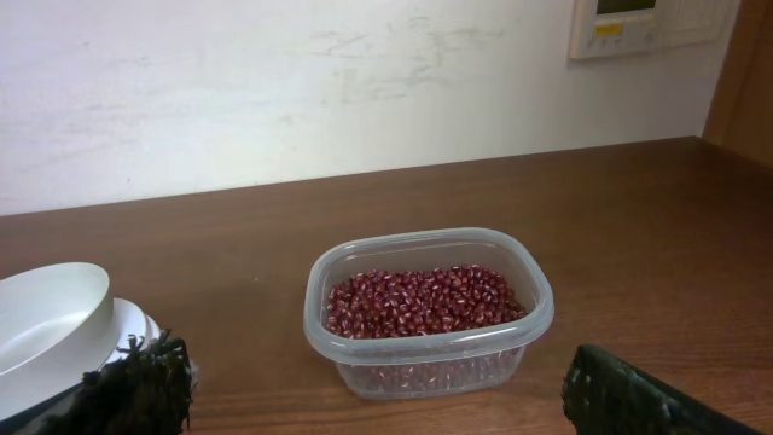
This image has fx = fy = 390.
Distance from the fingertips to the bowl at pixel (452, 363): 16.4 cm.
